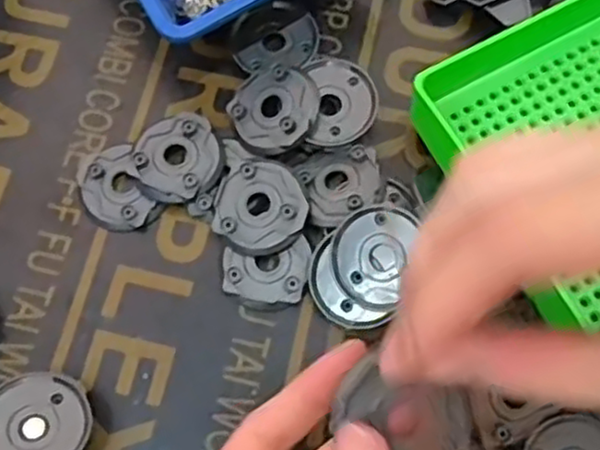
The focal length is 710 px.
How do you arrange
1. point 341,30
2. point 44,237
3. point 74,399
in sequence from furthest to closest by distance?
point 341,30, point 44,237, point 74,399

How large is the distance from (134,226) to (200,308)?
4.8cm

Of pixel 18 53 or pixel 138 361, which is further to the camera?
pixel 18 53

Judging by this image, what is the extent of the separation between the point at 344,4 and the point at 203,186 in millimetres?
122

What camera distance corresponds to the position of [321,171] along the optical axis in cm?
31.5

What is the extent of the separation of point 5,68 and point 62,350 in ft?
0.47

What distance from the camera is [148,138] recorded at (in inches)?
12.63

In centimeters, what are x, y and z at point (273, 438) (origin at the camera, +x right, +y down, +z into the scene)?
(-0.9, 6.9, 23.0)

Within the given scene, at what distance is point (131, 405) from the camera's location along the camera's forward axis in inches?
11.53

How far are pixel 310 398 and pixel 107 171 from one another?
151 mm

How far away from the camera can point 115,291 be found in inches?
12.14

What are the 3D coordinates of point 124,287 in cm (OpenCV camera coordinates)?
(-7.7, 2.7, 30.9)

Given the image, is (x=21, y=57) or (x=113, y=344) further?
(x=21, y=57)

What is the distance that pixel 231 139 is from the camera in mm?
327

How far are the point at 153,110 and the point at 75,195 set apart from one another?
0.06 meters

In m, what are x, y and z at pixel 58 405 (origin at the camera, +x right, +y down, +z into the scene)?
(-0.096, 0.071, 0.279)

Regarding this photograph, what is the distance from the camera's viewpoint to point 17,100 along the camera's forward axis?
0.34 metres

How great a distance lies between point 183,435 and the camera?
28.8cm

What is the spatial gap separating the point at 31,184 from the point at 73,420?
0.368 feet

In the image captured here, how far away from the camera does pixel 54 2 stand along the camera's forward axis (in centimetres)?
35.7

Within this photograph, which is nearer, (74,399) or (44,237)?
(74,399)

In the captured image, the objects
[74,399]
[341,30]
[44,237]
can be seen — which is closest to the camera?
[74,399]

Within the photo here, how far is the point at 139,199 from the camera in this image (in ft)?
1.04
